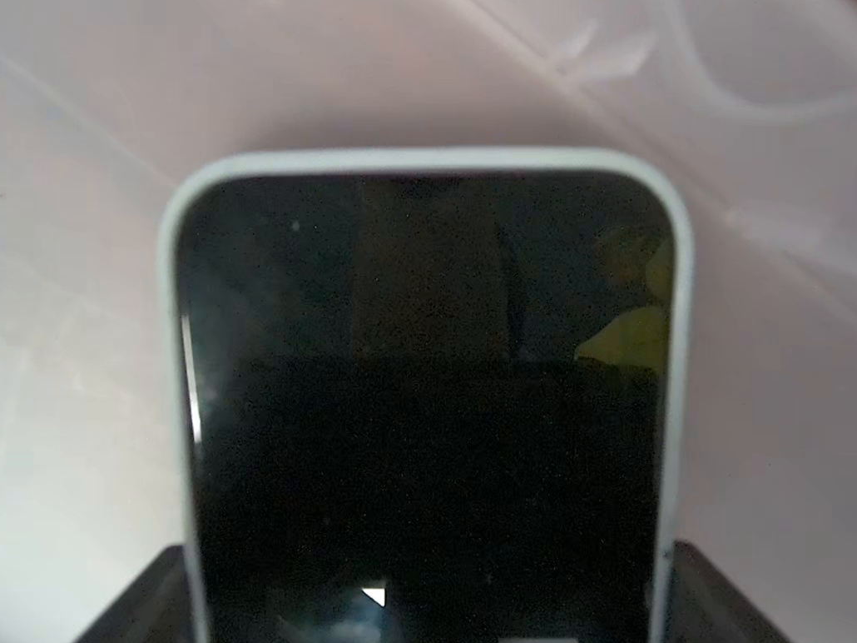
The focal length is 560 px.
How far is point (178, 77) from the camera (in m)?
0.087
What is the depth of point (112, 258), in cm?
9.3
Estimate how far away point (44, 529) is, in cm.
10.3
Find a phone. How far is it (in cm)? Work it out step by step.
Pixel: (432, 311)
Edges: (183, 453), (676, 453)
Span in pixels = 676 - 183 = 493 px
Physical span ≈ 7.3 cm
Distance from the camera = focal length · physical span / span in pixels = 560 · 7.3 / 493 = 8.3 cm
